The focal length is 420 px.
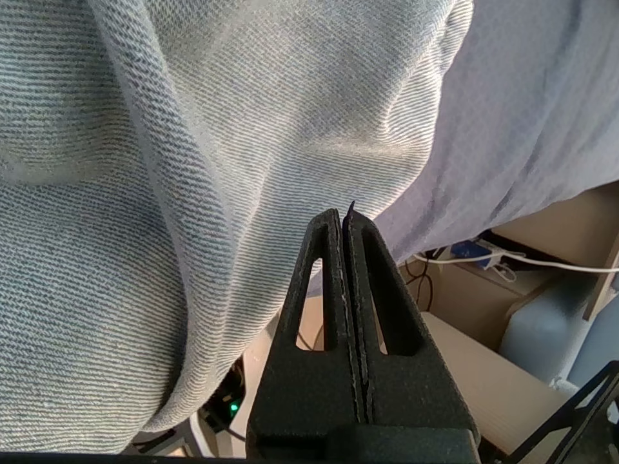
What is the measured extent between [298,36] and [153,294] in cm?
9.5

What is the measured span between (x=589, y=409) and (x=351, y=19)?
1.675 ft

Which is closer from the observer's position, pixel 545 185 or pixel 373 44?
pixel 373 44

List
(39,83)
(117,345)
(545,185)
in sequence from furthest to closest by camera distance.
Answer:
(545,185)
(117,345)
(39,83)

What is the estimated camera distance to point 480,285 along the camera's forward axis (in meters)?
1.608

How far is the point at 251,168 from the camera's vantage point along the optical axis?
140 mm

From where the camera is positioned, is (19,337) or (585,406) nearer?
(19,337)

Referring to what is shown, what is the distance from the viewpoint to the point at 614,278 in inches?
54.67

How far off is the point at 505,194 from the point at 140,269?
327 millimetres

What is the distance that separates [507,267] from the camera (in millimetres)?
1608

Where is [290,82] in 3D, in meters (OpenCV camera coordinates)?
(-0.007, -0.049, 0.138)

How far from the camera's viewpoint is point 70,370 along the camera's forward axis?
11.6 centimetres

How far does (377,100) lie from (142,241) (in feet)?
0.308

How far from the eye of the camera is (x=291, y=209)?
159 mm

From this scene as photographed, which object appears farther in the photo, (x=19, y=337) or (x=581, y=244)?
(x=581, y=244)

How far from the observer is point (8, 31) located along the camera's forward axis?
0.084 m

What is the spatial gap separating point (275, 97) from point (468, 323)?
170.9 centimetres

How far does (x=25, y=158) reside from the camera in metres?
0.097

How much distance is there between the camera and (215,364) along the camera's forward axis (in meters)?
0.136

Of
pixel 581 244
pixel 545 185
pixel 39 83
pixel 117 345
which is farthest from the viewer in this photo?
pixel 581 244

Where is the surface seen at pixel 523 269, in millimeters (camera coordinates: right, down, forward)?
(811, 142, 1589)

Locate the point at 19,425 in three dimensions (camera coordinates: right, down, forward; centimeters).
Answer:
(-7.9, 5.2, 10.9)

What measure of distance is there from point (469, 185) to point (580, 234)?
4.196 ft
